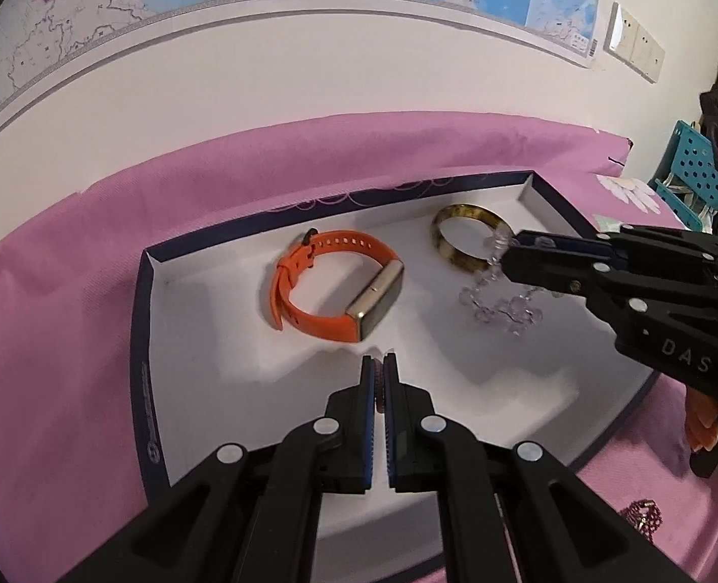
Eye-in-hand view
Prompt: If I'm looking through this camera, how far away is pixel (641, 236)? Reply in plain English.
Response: From the viewpoint of this photo, pixel (641, 236) is 112 millimetres away.

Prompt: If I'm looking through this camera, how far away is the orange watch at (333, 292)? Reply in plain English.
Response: From the viewpoint of this photo, the orange watch at (333, 292) is 172 millimetres away.

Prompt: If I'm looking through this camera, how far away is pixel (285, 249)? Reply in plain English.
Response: From the viewpoint of this photo, pixel (285, 249) is 186 millimetres away.

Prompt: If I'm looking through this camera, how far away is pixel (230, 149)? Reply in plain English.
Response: From the viewpoint of this photo, pixel (230, 149) is 207 millimetres away.

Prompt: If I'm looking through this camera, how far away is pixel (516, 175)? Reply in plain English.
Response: From the viewpoint of this photo, pixel (516, 175) is 221 millimetres away.

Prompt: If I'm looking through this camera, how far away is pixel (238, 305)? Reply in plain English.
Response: From the viewpoint of this photo, pixel (238, 305) is 164 millimetres away.

